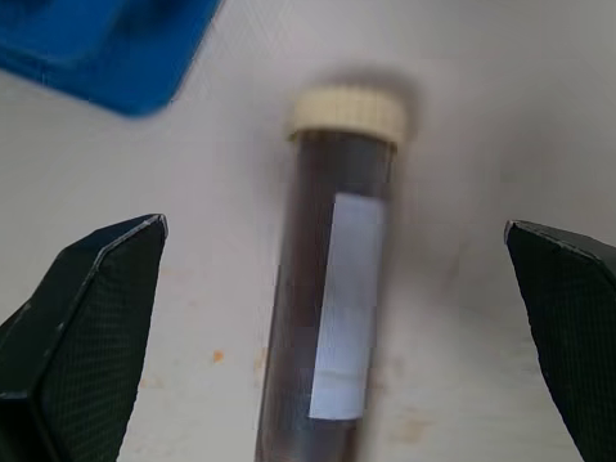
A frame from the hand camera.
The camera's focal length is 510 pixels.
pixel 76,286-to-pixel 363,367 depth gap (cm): 7.3
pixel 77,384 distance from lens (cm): 6.4
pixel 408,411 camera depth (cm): 15.1
